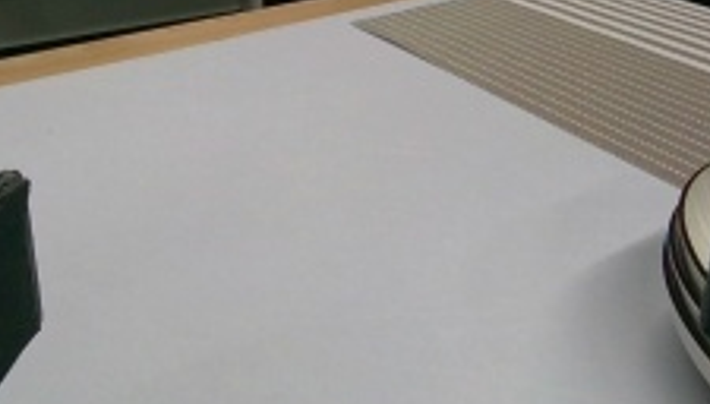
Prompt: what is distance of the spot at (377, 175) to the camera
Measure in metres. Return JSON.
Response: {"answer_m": 0.35}

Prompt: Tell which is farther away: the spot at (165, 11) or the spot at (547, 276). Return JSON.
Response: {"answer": "spot at (165, 11)"}

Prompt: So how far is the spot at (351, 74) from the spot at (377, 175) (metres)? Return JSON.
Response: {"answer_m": 0.12}

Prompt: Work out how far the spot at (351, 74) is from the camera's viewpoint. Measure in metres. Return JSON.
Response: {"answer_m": 0.45}

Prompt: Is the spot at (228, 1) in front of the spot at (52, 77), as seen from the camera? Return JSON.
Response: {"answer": false}

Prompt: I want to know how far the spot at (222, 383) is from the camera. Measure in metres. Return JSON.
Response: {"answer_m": 0.23}

